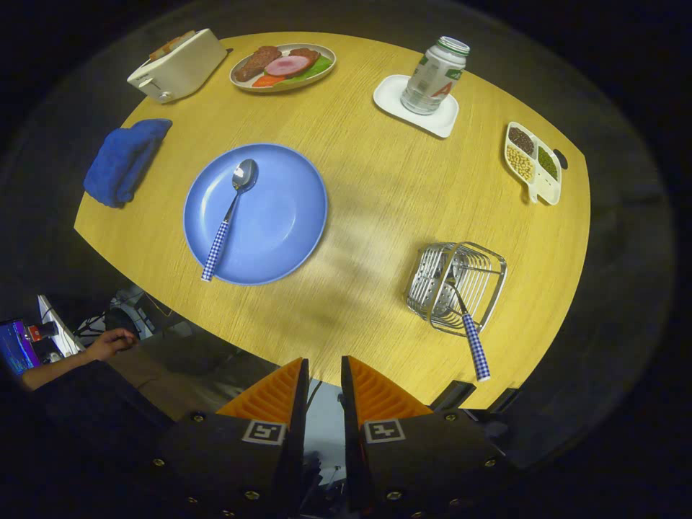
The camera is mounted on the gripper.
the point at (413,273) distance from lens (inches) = 12.1
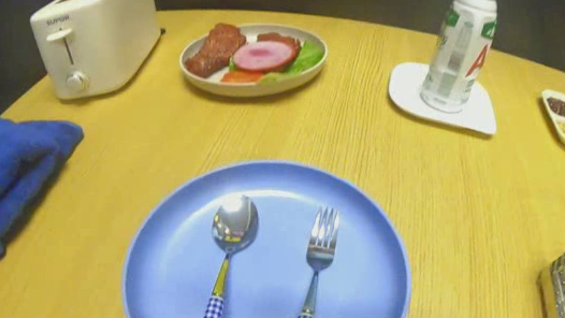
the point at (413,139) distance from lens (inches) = 15.1
